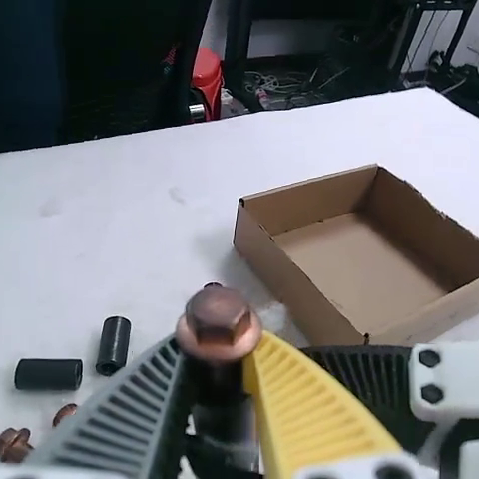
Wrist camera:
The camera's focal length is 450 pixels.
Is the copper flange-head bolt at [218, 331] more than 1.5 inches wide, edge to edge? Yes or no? No.
